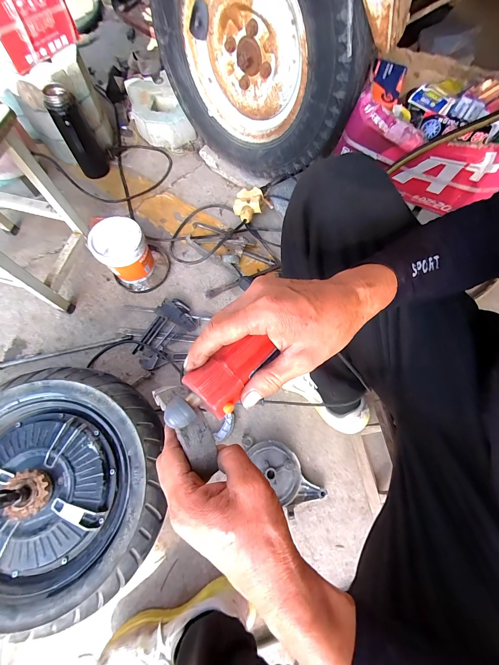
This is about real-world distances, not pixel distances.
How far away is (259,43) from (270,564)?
2.958ft

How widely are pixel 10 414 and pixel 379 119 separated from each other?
0.901m

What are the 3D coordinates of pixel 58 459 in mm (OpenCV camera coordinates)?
(-297, 197, 435)

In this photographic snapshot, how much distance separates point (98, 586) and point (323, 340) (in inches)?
18.85

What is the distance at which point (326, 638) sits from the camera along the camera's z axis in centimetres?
17.4

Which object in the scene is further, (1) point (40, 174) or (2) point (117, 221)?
(2) point (117, 221)

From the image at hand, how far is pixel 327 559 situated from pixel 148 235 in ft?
2.917

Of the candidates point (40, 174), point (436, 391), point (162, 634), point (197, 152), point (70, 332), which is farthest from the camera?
point (197, 152)

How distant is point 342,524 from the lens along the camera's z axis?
0.574 meters

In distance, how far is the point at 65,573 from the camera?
1.342 ft

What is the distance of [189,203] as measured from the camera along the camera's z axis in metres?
0.848

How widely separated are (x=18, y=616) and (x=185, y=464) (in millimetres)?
421

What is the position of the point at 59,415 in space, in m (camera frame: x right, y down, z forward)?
(-0.320, 0.140, 0.471)

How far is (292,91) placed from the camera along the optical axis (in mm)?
655

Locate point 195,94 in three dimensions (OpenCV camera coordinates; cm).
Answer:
(-14.7, -64.9, 76.1)

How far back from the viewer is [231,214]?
0.837m

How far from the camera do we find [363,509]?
0.587m

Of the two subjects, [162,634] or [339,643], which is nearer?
[339,643]

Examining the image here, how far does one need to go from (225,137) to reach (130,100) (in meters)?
0.417

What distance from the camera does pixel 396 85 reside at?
610mm

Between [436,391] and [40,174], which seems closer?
[436,391]

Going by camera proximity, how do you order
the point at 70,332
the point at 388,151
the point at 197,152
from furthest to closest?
the point at 197,152 → the point at 70,332 → the point at 388,151

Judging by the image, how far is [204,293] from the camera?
0.749 m
